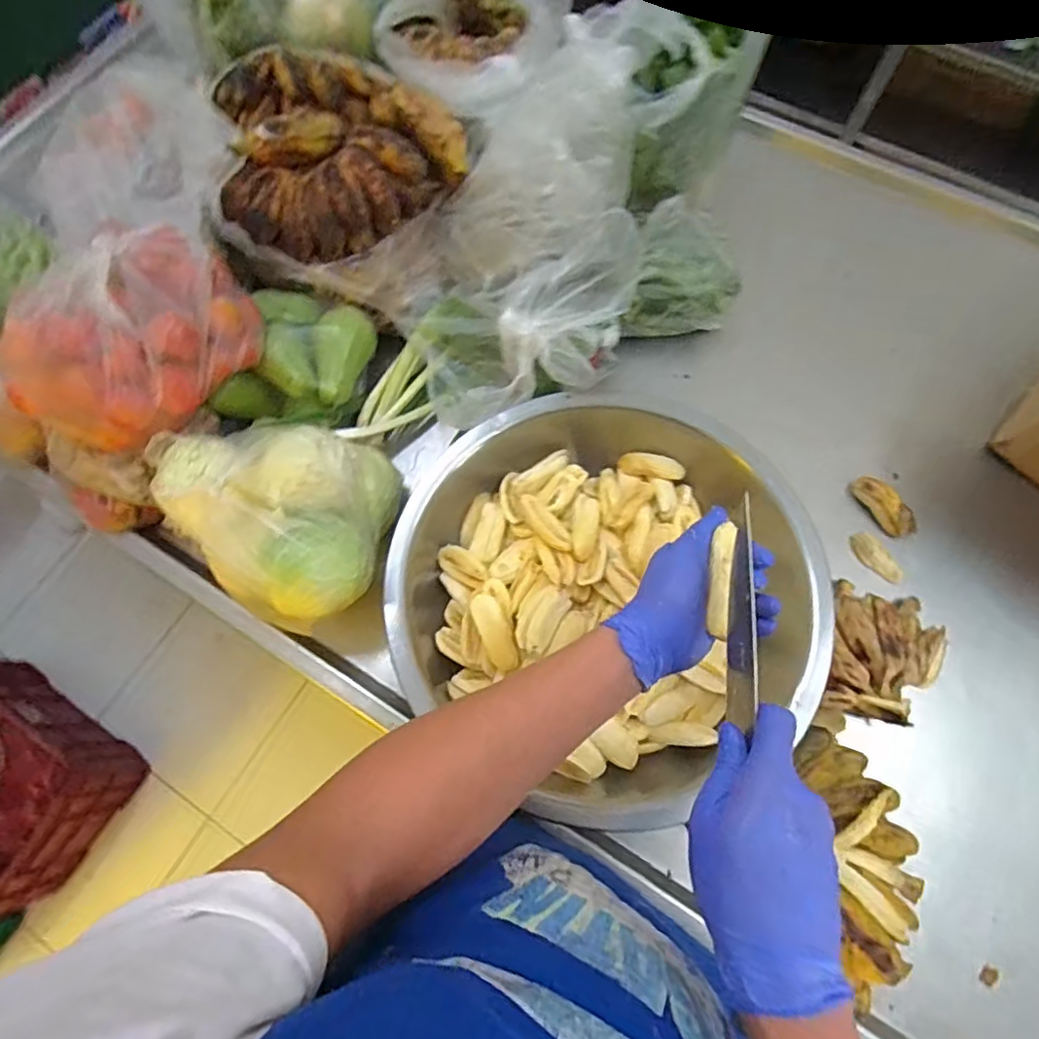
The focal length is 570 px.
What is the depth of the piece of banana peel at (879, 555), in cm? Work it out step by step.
Edges: (855, 533), (897, 584)
Actual span ≈ 8.6 cm
Span in the image = √((897 - 855)² + (584 - 533)²) = 66 px
Distance from the camera = focal length · actual span / span in the image = 570 · 8.6 / 66 = 74.3 cm
